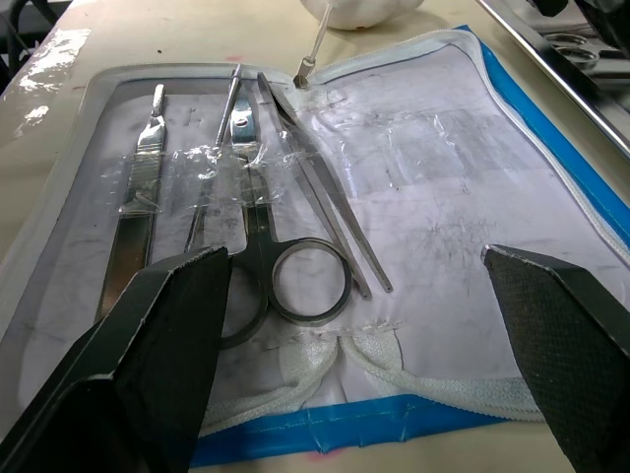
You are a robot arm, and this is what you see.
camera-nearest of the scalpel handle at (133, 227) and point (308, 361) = point (308, 361)
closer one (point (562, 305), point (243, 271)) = point (562, 305)
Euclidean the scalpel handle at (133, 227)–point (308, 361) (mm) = 62
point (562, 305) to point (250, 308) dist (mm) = 67
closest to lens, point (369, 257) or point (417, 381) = point (417, 381)
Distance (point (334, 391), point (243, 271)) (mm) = 38
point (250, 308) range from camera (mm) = 96
